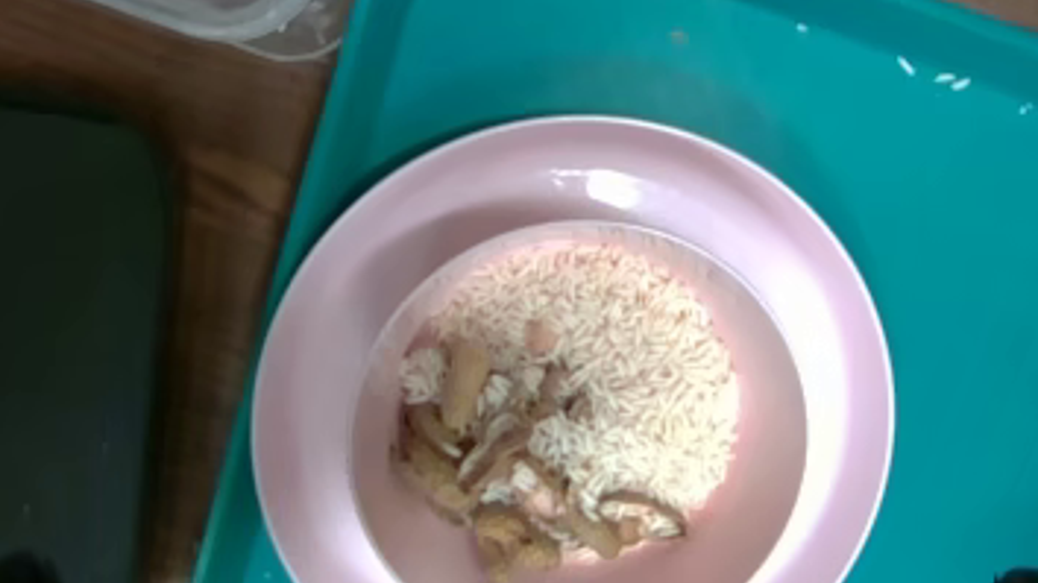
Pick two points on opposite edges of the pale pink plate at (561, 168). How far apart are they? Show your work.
Real span ~ 18.7 cm
Opposite edges: (253, 421), (892, 421)
Apparent span = 892 - 253 = 639 px
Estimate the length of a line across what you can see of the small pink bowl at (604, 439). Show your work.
Real span ~ 12.8 cm
Opposite edges: (353, 439), (804, 439)
Apparent span = 804 - 353 = 451 px
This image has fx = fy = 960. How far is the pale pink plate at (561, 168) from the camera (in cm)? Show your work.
Distance = focal length * real span / apparent span = 960 * 18.7 / 639 = 28.1 cm
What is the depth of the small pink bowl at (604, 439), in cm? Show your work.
Distance = focal length * real span / apparent span = 960 * 12.8 / 451 = 27.2 cm
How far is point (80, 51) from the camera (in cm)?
27.2
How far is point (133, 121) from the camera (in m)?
0.276
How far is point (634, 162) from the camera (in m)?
0.267
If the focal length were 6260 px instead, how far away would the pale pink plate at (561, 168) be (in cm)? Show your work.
Distance = focal length * real span / apparent span = 6260 * 18.7 / 639 = 183.2 cm
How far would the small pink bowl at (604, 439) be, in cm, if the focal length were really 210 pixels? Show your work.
Distance = focal length * real span / apparent span = 210 * 12.8 / 451 = 6.0 cm
